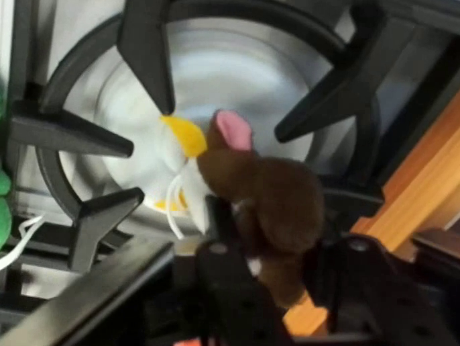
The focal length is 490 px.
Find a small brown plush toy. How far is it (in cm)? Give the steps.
Location: (269, 185)
Opposite edges: (222, 110), (303, 255)
Size in pixels = sqrt((303 - 222)^2 + (255 - 110)^2) = 166 px
True size ≈ 5.2 cm
Depth = focal length * true size / size in pixels = 490 * 5.2 / 166 = 15.3 cm
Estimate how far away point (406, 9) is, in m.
0.135
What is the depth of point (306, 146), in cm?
17.2
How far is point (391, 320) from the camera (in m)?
0.092
